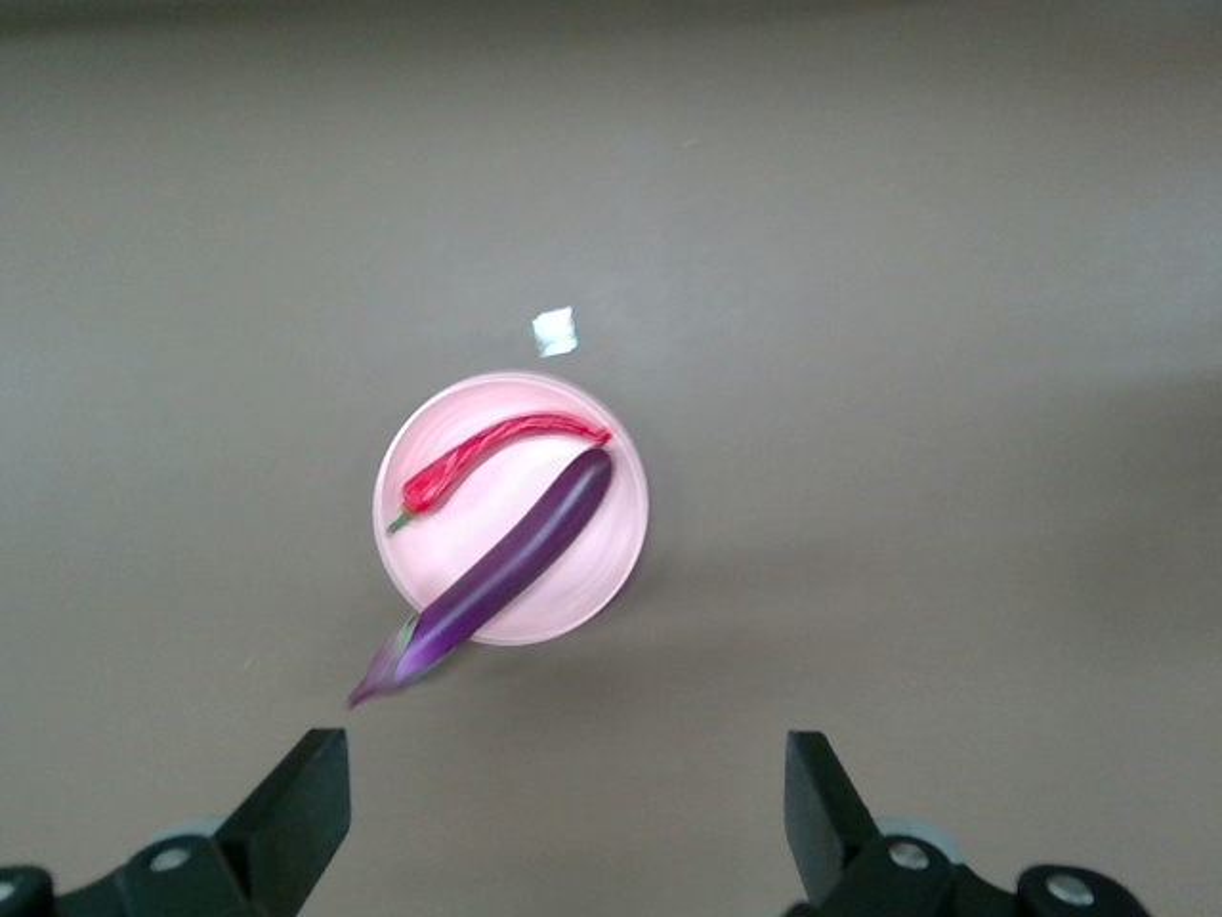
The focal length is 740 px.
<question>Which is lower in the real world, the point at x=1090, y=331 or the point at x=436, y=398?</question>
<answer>point at x=1090, y=331</answer>
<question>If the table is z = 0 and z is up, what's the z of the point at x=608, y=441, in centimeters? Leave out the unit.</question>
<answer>1.8</answer>
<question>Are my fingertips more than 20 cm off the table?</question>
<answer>yes</answer>
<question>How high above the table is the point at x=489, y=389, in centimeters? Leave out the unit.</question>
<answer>2.0</answer>
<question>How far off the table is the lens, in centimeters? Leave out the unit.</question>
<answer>56.6</answer>
